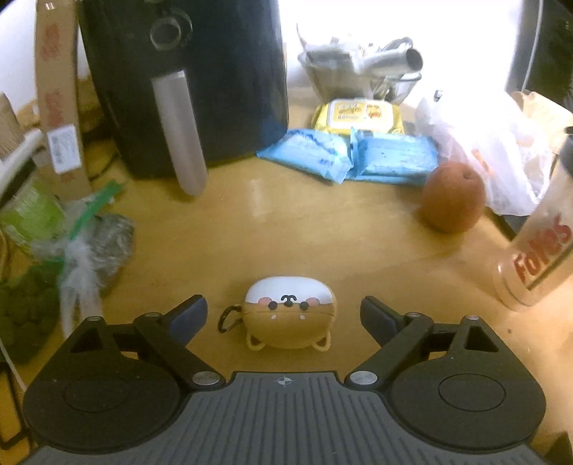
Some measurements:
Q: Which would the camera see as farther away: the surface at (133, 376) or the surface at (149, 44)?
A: surface at (149, 44)
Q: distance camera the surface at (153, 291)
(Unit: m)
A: 0.232
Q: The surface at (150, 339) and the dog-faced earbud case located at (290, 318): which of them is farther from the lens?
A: dog-faced earbud case located at (290, 318)
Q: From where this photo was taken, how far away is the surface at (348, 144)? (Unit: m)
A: 0.325
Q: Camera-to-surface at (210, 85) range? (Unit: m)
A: 0.251
